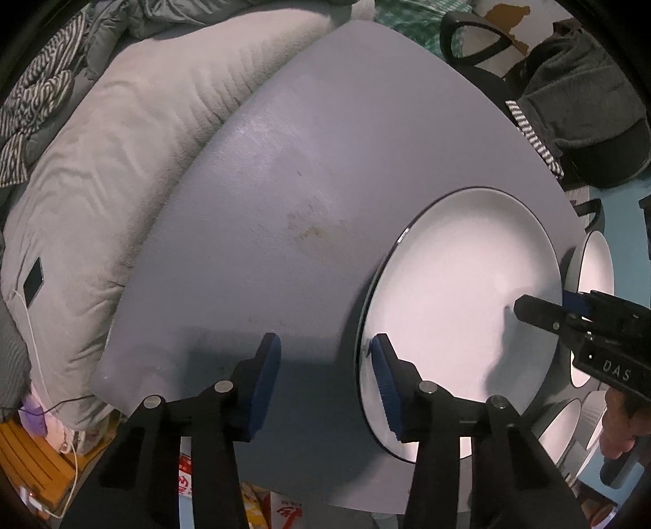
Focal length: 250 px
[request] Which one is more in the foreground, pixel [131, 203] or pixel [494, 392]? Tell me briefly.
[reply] Closer: pixel [494, 392]
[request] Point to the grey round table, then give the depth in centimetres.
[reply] [285, 183], 12.5 centimetres
